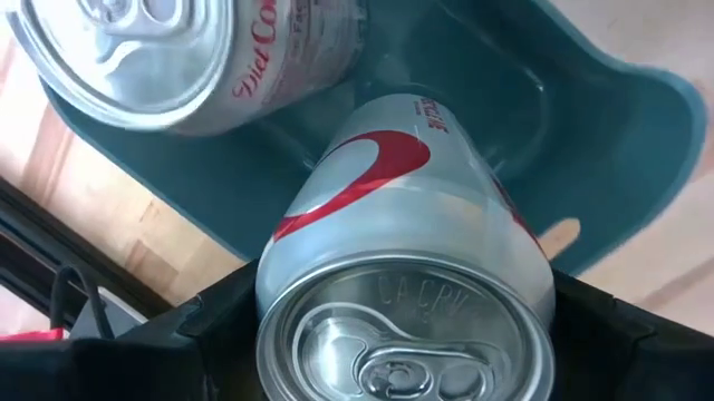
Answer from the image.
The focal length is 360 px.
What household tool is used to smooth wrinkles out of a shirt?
An iron
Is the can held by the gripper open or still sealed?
It looks still sealed, with its tab lying flat.
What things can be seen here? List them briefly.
Two soda cans, a teal bin, black gripper jaws, a wooden surface
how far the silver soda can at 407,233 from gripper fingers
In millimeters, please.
Looks like 47 millimeters.
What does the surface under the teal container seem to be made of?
It seems to be made of light-coloured wood.
